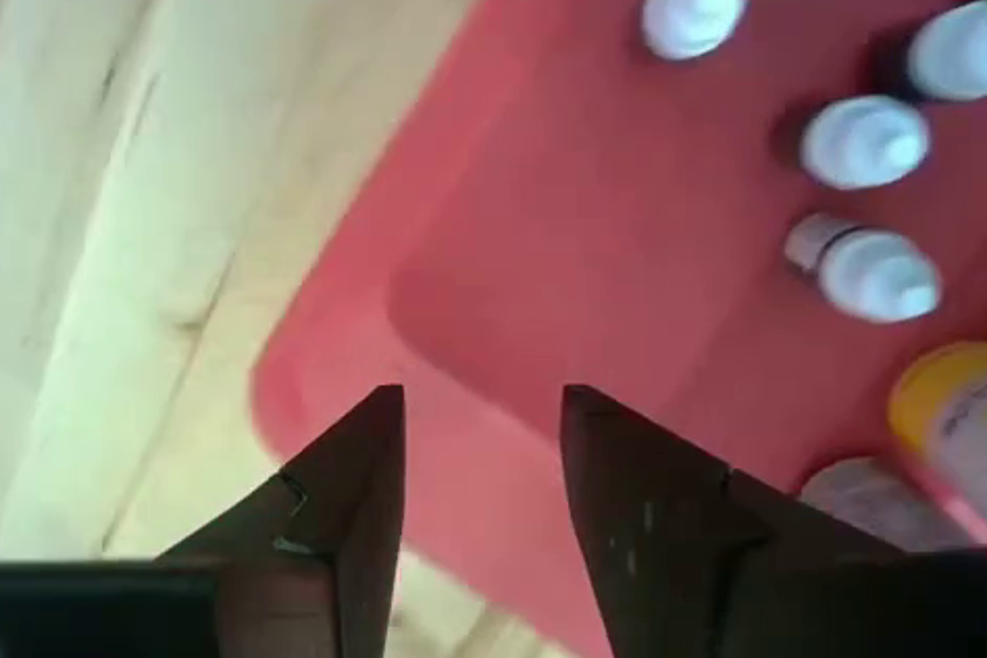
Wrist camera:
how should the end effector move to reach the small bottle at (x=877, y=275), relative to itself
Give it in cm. 7.9 centimeters to the right, 1.4 centimeters up, 3.4 centimeters forward
